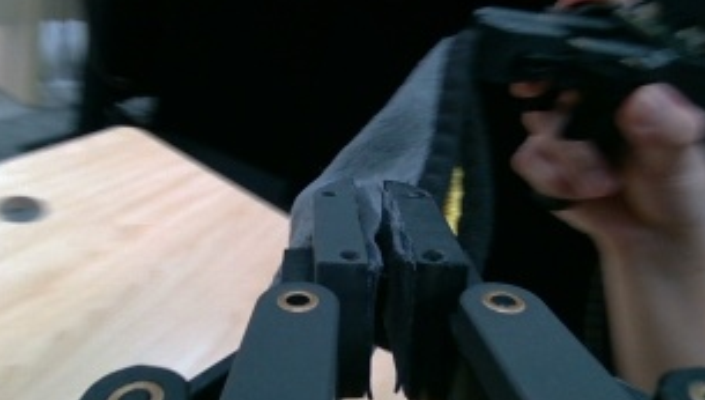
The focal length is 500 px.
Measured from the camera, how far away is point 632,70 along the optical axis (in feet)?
0.780

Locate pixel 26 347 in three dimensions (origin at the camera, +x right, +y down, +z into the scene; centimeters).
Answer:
(-27.2, 12.3, 39.5)

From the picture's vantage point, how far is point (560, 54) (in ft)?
0.772

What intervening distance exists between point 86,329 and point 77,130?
1.442 m

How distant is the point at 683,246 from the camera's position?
27.6cm

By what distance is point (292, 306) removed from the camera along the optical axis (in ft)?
0.237

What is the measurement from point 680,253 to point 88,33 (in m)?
1.521

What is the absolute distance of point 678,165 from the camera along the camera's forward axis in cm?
25.1

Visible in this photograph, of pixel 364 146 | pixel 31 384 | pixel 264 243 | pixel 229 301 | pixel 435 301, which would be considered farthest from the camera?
pixel 264 243

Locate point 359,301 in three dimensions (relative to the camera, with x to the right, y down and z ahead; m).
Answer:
(0.001, 0.017, 0.082)

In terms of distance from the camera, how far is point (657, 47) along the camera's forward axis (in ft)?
0.808

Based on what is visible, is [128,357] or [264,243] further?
[264,243]

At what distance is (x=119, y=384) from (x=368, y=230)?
0.055m

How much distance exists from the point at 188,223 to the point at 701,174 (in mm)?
511

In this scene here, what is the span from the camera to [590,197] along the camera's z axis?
276 millimetres

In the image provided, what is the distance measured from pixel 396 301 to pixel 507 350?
28 mm

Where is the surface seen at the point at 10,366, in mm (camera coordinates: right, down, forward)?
(-273, 133, 377)

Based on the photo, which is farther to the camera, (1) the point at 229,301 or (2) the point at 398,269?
(1) the point at 229,301

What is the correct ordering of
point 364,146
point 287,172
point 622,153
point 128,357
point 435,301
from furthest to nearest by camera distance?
point 287,172 → point 128,357 → point 622,153 → point 364,146 → point 435,301

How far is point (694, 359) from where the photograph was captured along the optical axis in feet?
0.925

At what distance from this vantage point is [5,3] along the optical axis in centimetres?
168.7

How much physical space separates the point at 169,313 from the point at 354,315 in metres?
0.449

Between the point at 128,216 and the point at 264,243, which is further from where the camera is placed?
the point at 264,243
